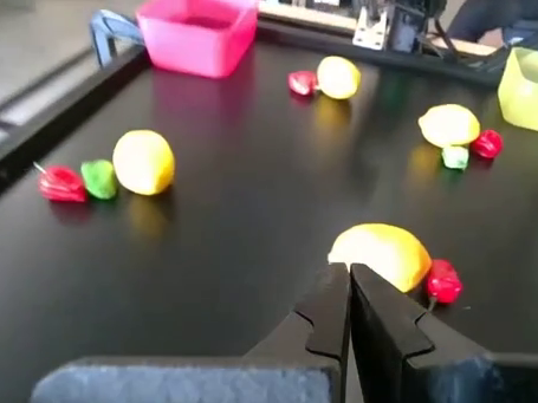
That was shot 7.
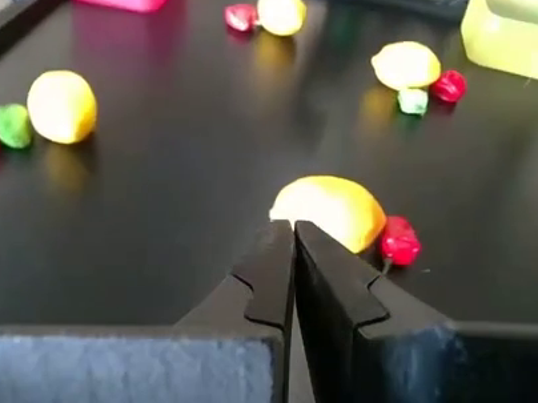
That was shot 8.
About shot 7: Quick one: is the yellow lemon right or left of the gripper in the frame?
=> Right
